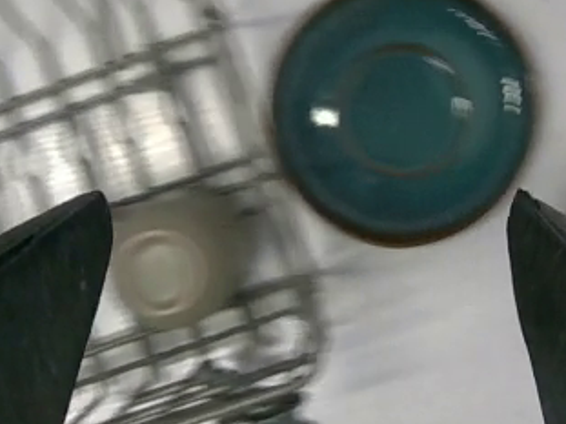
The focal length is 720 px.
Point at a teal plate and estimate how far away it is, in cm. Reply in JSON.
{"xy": [403, 106], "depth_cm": 38.0}
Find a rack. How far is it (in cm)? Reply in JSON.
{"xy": [8, 42], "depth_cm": 39.6}
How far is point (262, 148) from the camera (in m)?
0.387
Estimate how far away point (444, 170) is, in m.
0.377
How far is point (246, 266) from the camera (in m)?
0.384
